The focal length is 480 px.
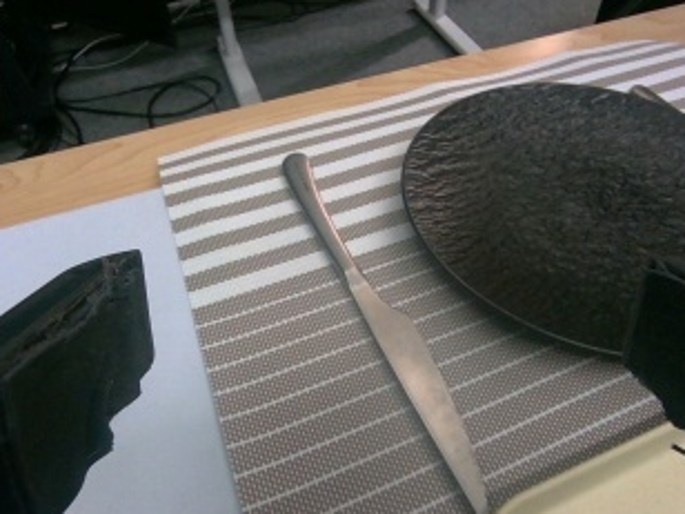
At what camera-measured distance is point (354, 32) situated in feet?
5.66

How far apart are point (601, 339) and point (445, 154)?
5.48 inches

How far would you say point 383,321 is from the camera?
23.7 centimetres

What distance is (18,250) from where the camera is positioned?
275 mm

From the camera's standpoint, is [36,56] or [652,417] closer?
[652,417]

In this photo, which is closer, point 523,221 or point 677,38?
point 523,221

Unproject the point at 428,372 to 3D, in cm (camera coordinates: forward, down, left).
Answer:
(22.0, 5.3, -3.9)

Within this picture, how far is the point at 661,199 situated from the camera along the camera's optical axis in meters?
0.28

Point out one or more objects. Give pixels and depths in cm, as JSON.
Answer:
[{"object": "knife", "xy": [394, 343], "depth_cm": 23.0}, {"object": "plate", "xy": [606, 210], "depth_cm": 27.2}]

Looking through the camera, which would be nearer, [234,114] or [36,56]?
[234,114]

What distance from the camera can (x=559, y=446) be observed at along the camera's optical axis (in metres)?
0.20

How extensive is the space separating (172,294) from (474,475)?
16.8cm

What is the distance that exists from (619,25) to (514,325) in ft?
1.32

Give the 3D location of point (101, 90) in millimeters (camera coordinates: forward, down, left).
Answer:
(1527, -531, 767)

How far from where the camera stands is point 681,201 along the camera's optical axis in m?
0.27

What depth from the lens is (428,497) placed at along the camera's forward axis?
0.618 feet

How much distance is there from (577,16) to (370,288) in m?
1.92

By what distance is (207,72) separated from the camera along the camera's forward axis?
1583 mm
